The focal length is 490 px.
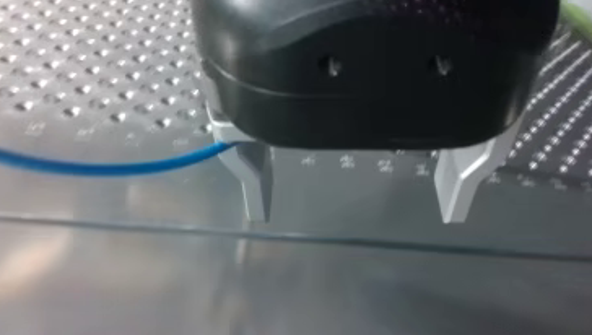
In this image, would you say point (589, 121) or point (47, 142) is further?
point (589, 121)

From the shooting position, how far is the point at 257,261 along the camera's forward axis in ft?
0.597

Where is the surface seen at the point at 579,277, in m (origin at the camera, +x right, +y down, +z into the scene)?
(0.123, 0.047, 0.207)

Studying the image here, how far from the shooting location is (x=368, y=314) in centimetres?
17.1

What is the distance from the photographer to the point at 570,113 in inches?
13.37

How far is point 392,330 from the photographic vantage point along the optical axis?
168 millimetres

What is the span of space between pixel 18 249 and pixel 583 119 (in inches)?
13.40

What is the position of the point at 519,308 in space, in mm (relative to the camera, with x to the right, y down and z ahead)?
(87, 55, 186)

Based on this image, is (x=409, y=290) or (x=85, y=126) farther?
(x=85, y=126)

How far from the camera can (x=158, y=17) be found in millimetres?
333

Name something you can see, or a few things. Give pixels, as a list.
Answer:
- blue cable (91,166)

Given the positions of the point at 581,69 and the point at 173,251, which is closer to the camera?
the point at 173,251

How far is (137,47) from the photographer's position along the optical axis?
0.292 metres

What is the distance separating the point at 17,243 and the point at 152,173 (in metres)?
0.057

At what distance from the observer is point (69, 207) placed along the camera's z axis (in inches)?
7.33

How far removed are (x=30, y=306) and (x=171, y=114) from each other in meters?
0.118

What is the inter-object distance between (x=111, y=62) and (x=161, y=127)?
0.214ft

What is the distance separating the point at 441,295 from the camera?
185 mm
